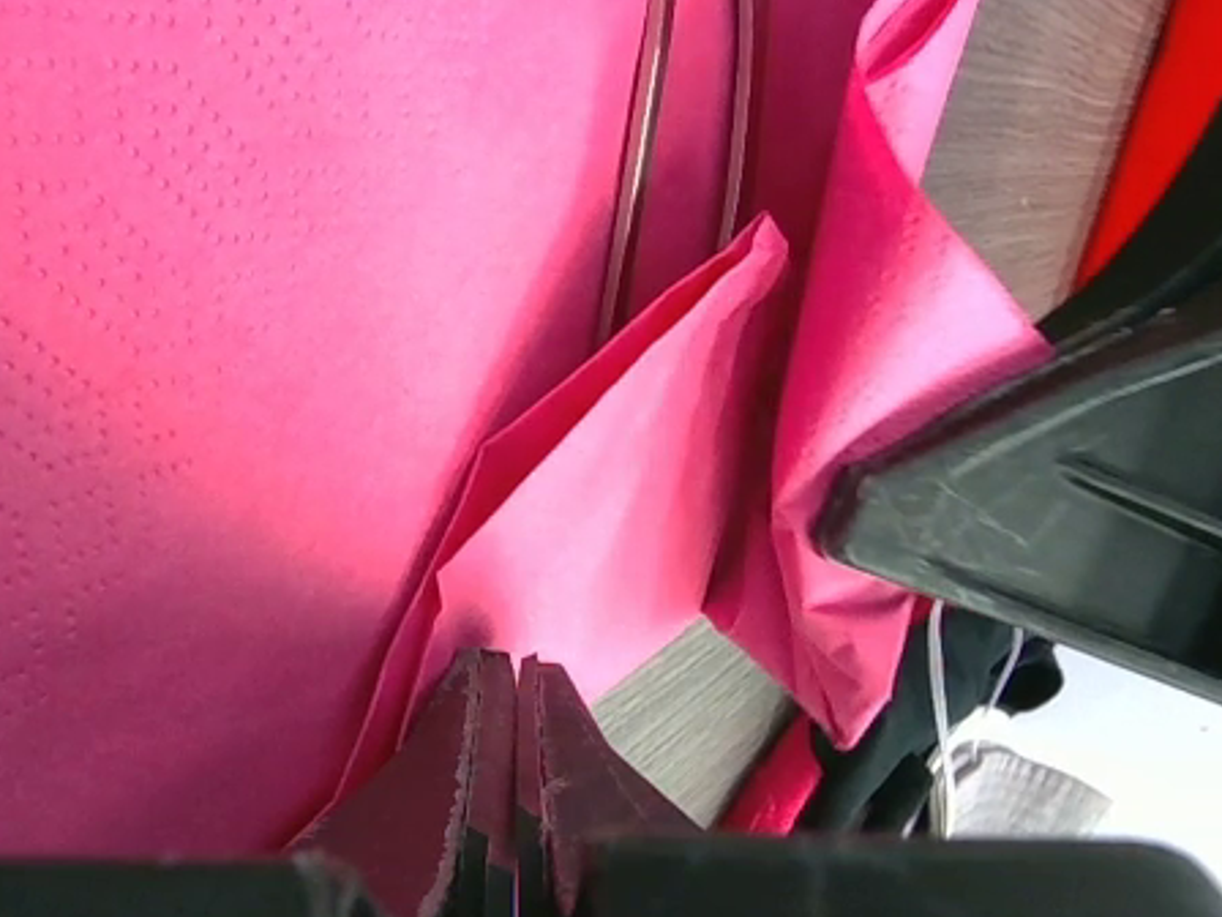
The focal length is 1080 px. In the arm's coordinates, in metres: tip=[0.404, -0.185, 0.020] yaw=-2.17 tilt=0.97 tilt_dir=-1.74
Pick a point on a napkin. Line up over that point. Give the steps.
Napkin: pixel (151, 375)
Going straight down, the gripper lands at: (461, 651)
Offset right in the picture ≈ -0.043 m
Offset up in the picture ≈ 0.056 m
Picture right, in the arm's axes = (cos(yaw), sin(yaw)) = (cos(-2.17), sin(-2.17)) = (-0.564, -0.826)
Picture up, in the arm's axes = (-sin(yaw), cos(yaw)) = (0.826, -0.564)
Move = offset right * picture right + offset up * picture up = -0.043 * (-0.564, -0.826) + 0.056 * (0.826, -0.564) = (0.071, 0.004) m
Target = tip + move = (0.404, -0.185) + (0.071, 0.004) = (0.475, -0.181) m
Distance to move = sqrt(0.071^2 + 0.004^2) = 0.071 m
Lined up before the move (within 0.02 m)? 0.071 >= 0.02, so no
